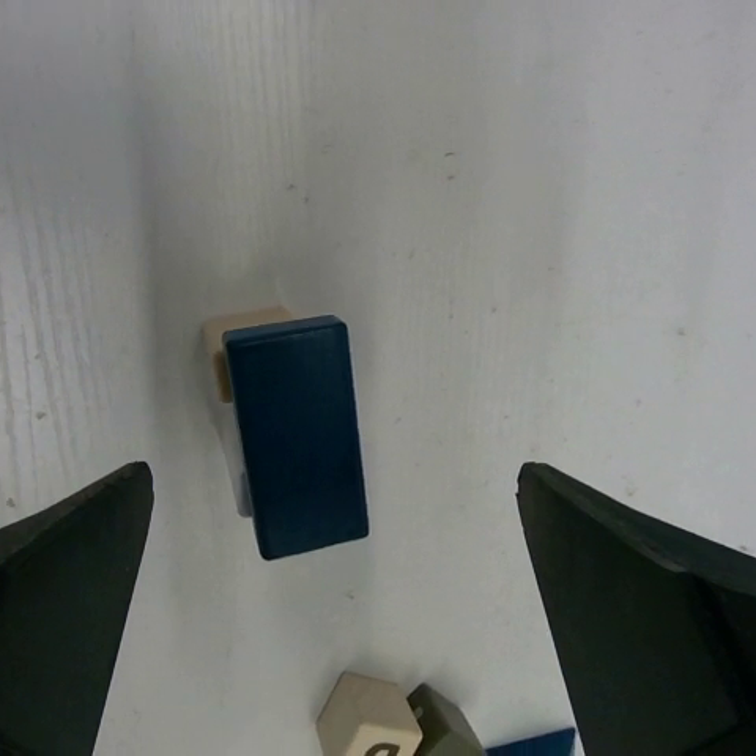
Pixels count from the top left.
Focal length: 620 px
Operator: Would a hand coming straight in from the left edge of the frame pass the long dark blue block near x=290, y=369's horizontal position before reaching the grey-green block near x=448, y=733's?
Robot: Yes.
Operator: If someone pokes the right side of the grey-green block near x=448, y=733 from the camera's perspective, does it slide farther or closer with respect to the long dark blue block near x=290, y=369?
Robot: Closer.
